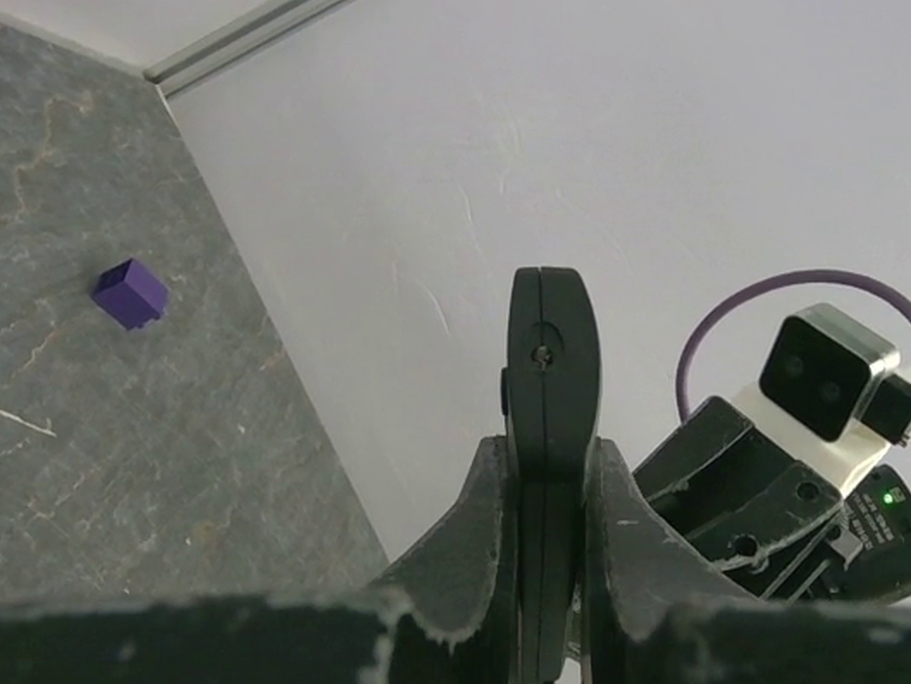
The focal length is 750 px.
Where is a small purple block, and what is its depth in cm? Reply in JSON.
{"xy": [130, 293], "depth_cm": 56.0}
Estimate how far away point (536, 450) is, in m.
0.110
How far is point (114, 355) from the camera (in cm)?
55.5
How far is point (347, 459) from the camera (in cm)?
84.7
